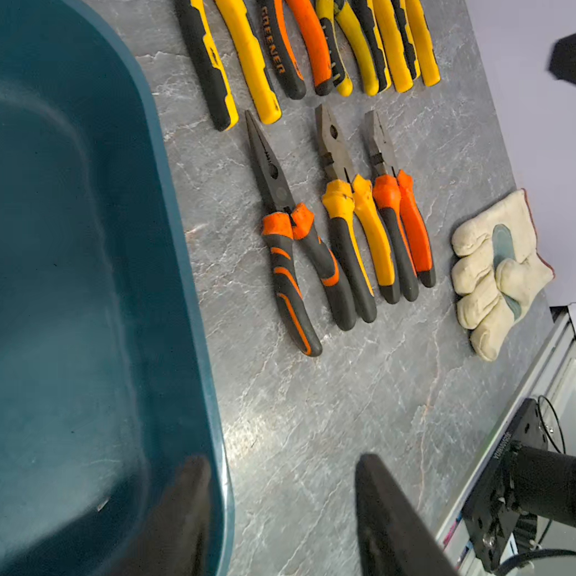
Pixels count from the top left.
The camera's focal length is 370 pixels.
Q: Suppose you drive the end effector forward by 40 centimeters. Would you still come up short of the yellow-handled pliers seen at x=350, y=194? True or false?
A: false
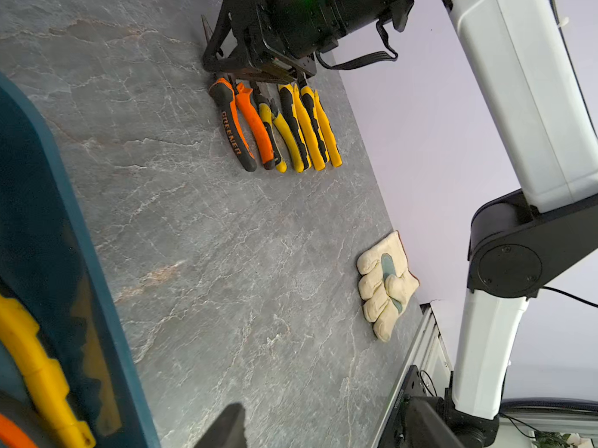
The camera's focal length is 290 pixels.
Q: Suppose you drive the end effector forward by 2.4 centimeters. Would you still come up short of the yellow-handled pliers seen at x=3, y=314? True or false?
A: true
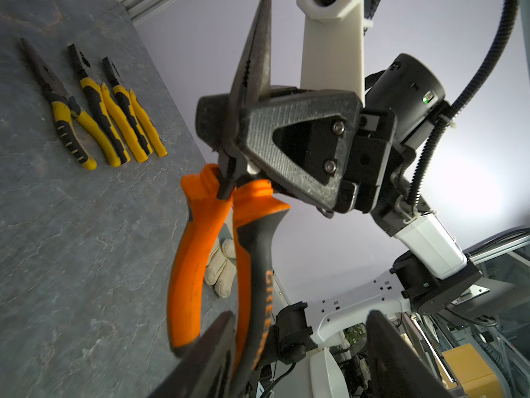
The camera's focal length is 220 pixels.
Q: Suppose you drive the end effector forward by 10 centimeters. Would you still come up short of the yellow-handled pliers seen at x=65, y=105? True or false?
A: true
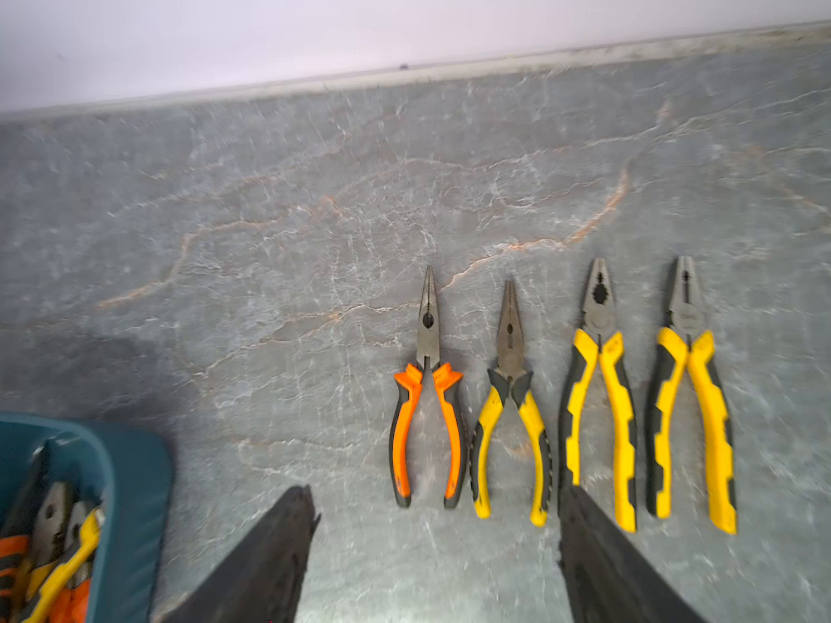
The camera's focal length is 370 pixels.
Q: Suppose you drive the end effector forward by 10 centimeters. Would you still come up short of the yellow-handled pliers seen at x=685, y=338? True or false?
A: true
